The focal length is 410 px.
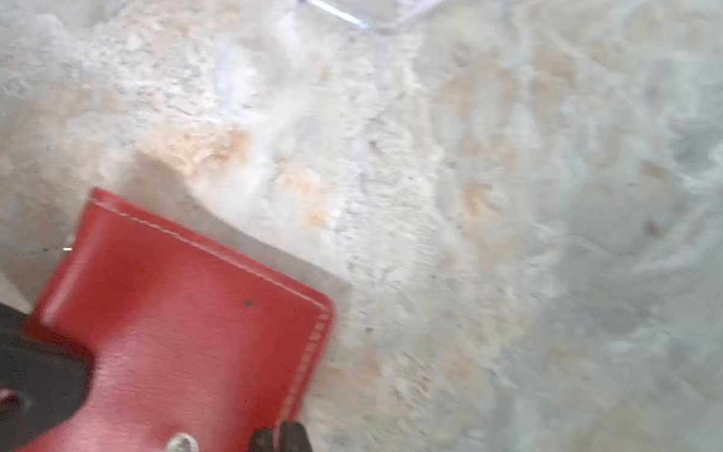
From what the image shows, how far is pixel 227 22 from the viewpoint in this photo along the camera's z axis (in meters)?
0.129

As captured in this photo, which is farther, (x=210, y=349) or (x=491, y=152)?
(x=491, y=152)

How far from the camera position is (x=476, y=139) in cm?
14.2

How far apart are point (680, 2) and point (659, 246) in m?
0.077

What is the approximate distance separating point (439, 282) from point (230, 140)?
79 millimetres

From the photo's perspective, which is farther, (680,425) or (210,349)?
(680,425)

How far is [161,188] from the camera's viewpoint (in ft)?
0.395

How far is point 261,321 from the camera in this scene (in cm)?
10.5

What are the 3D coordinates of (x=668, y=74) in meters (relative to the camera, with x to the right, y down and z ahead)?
(0.097, -0.047, 0.157)

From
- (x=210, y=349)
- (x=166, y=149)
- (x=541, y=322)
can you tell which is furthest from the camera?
(x=541, y=322)

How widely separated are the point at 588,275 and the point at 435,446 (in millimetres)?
69

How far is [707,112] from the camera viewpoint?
15.9 cm

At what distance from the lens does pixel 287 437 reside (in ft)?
0.285

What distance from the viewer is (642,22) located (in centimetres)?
15.7

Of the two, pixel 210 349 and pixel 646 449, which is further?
pixel 646 449

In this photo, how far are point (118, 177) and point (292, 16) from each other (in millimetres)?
76

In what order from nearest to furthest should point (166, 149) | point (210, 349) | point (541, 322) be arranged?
point (210, 349)
point (166, 149)
point (541, 322)

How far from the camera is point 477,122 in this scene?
0.469 feet

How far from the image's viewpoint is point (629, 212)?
150mm

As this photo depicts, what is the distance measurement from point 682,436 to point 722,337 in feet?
0.103

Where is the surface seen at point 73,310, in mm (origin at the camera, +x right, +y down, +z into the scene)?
(-73, 20, 92)

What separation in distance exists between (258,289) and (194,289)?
0.017m

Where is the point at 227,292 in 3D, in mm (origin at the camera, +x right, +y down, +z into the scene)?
(-36, 16, 103)
